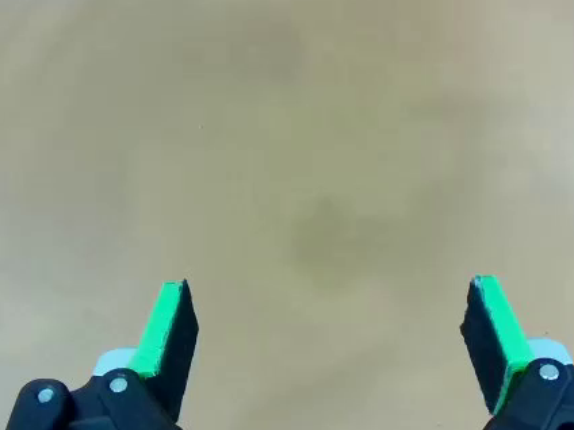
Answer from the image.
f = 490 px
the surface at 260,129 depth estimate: 12.2 inches
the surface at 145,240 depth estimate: 11.8 inches
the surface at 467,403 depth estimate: 12.4 inches
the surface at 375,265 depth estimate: 12.3 inches
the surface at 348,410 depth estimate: 12.1 inches
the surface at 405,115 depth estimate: 12.5 inches
